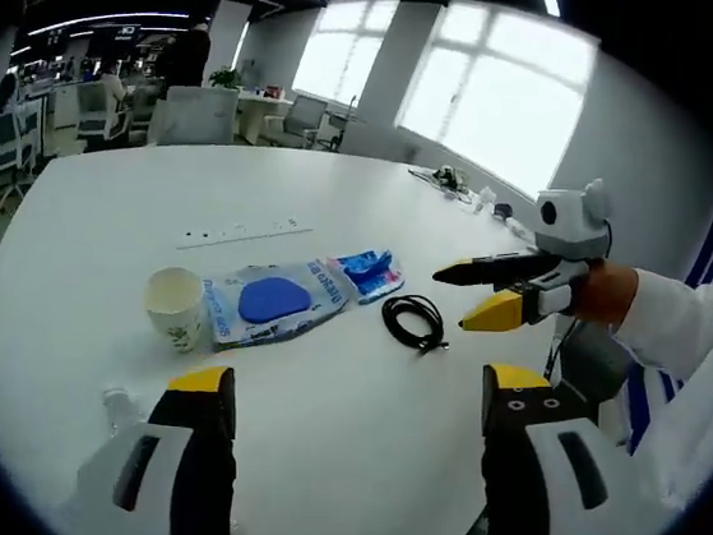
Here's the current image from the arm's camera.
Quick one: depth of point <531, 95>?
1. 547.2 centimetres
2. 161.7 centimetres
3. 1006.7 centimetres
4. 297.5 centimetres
2. 161.7 centimetres
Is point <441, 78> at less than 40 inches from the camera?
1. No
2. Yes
1. No
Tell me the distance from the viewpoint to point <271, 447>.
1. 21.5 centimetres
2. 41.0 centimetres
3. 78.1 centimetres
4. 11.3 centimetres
1. 21.5 centimetres
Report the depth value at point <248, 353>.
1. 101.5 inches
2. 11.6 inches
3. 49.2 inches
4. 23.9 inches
2. 11.6 inches
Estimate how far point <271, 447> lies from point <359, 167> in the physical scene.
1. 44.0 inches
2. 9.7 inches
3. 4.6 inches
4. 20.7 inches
1. 44.0 inches
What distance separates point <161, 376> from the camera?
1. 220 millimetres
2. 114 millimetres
1. 220 millimetres
